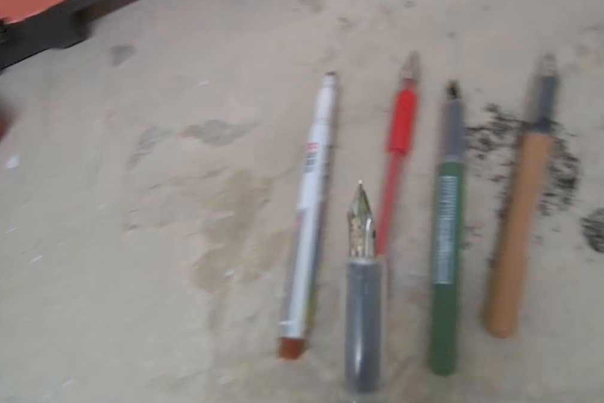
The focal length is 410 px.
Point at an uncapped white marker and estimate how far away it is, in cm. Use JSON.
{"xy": [310, 213], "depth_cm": 17.7}
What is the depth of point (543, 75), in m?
0.187
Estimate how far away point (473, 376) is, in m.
0.151
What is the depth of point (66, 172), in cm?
22.3
